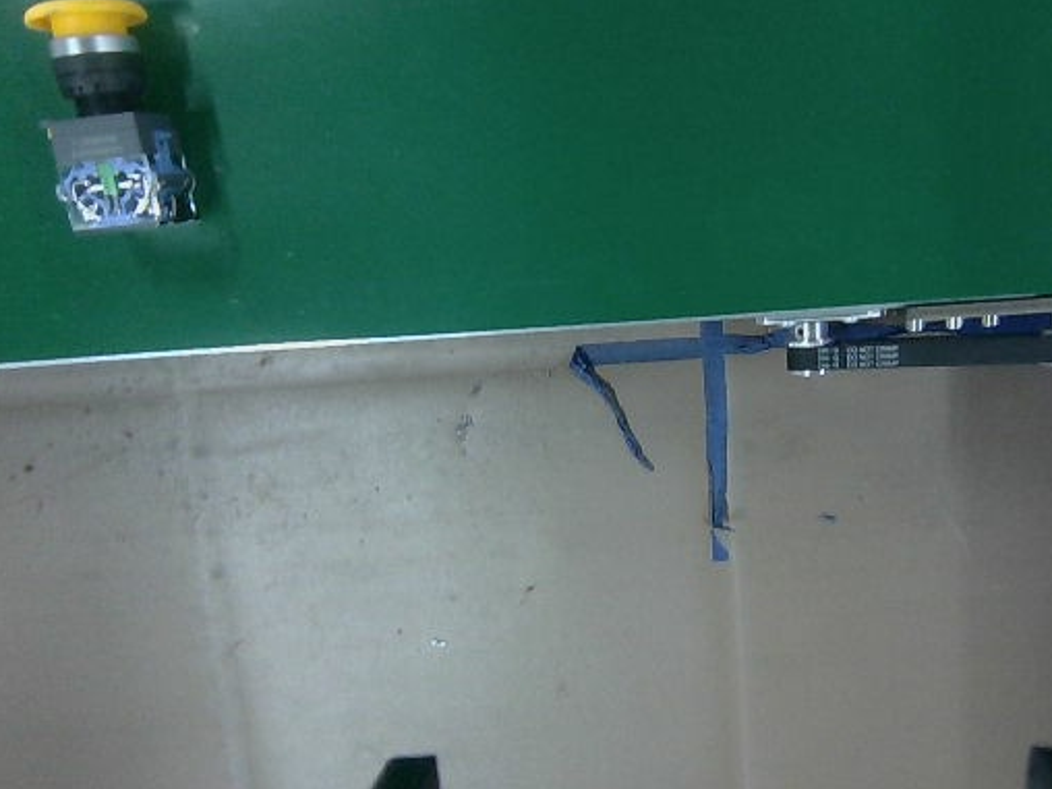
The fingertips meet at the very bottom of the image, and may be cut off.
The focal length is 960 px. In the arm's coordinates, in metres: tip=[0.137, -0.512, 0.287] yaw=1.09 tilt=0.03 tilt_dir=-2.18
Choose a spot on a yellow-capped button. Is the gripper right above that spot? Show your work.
Yellow-capped button: pixel (88, 13)
Spot straight below the gripper: (701, 483)
Offset right in the picture ≈ -0.216 m
Offset up in the picture ≈ 0.191 m
Picture right, in the arm's axes = (cos(yaw), sin(yaw)) = (cos(1.09), sin(1.09)) = (0.462, 0.887)
Picture up, in the arm's axes = (-sin(yaw), cos(yaw)) = (-0.887, 0.462)
Move = offset right * picture right + offset up * picture up = -0.216 * (0.462, 0.887) + 0.191 * (-0.887, 0.462) = (-0.269, -0.103) m
Goal = tip + move = (0.137, -0.512) + (-0.269, -0.103) = (-0.132, -0.615) m
Length of the move = sqrt((-0.269)^2 + (-0.103)^2) = 0.288 m
Lined up (within 0.02 m)? 0.288 >= 0.02, so no
